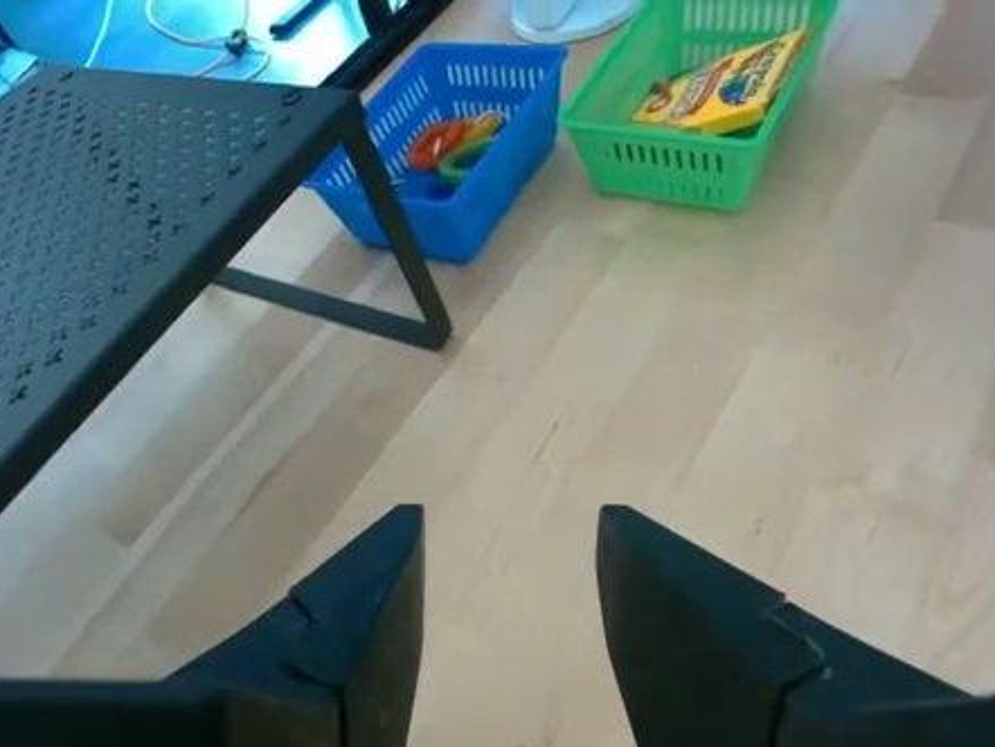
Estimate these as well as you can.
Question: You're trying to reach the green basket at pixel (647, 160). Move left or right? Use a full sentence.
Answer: Relative to my fingers, the green basket at pixel (647, 160) is on my right.

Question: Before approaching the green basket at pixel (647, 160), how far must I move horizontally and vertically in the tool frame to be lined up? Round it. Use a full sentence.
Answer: The in-plane displacement from the gripper axis to the green basket at pixel (647, 160) amounts to 0.10 m right and 0.05 m up.

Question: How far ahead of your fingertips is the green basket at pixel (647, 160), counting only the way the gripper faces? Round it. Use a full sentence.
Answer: Along the tool axis, the green basket at pixel (647, 160) sits beyond the tool tip by 0.33 m.

